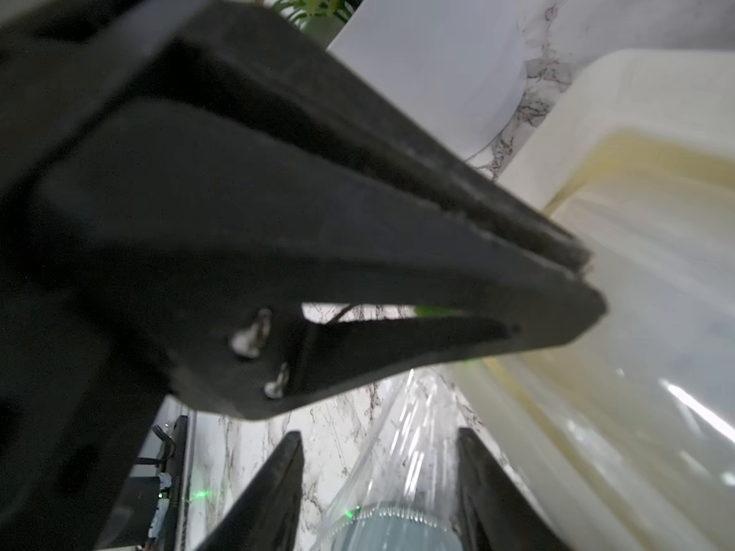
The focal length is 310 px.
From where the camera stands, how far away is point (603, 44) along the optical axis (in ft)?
0.557

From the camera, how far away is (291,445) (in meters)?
0.089

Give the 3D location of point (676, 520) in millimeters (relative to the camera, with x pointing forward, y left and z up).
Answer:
(95, -96, -71)

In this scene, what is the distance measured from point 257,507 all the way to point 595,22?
0.880ft

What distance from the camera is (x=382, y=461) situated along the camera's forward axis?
18.4 cm

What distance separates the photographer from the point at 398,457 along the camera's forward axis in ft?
0.578

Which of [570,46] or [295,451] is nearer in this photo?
[295,451]

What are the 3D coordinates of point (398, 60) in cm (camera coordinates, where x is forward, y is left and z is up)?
(14.8, -1.5, 9.7)

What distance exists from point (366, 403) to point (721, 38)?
245mm

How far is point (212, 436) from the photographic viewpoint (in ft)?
1.199

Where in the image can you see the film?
[410,429]

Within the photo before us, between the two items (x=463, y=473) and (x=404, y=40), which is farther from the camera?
(x=404, y=40)

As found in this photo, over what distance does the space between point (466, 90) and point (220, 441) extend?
39.0cm

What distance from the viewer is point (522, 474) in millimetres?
128

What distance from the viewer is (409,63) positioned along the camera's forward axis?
5.90 inches

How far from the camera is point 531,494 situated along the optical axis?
127 millimetres

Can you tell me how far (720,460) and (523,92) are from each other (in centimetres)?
19.4

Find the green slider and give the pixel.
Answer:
(434, 312)
